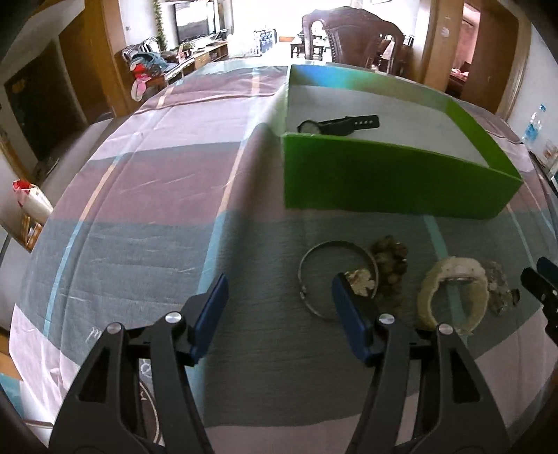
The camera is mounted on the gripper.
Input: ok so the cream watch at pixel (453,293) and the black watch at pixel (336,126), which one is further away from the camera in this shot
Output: the black watch
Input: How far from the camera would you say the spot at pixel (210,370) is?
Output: 10.9 cm
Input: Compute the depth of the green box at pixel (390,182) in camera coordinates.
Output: 14.9 cm
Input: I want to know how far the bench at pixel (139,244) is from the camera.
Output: 16.6 cm
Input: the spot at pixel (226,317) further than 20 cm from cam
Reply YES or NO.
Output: NO
